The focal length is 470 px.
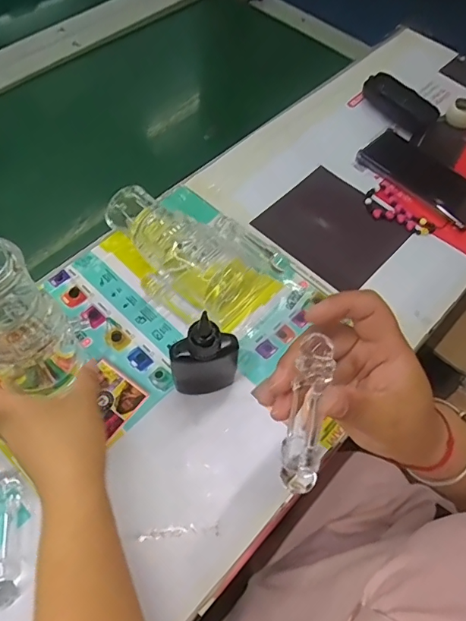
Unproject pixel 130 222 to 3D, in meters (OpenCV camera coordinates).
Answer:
(-0.110, -0.094, 0.503)

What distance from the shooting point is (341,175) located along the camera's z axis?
1.996ft

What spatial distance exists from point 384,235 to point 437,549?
36.3 cm

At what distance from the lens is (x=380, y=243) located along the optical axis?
550mm

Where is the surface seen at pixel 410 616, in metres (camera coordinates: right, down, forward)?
(0.098, 0.168, 0.256)

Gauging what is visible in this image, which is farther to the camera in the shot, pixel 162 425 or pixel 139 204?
pixel 139 204

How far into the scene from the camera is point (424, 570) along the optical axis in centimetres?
27.5

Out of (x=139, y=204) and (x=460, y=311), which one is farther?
(x=460, y=311)

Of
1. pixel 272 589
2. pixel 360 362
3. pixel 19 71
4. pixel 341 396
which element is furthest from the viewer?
pixel 19 71

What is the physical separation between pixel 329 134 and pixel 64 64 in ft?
1.390

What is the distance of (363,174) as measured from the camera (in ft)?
1.974

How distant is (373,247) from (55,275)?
1.179ft

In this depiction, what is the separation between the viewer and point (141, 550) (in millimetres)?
377

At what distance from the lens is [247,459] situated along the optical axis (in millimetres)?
416

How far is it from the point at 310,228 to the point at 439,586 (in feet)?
1.287

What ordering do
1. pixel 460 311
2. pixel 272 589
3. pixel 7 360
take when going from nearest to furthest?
1. pixel 7 360
2. pixel 272 589
3. pixel 460 311

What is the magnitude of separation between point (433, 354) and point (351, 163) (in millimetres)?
272

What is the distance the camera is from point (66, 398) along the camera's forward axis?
1.141 ft

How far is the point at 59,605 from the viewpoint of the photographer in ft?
0.903

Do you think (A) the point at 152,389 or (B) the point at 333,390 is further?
(A) the point at 152,389

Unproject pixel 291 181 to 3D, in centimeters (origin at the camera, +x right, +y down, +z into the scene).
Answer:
(7.6, -16.8, 61.1)

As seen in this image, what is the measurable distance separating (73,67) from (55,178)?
0.190 m

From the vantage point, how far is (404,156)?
2.059 feet
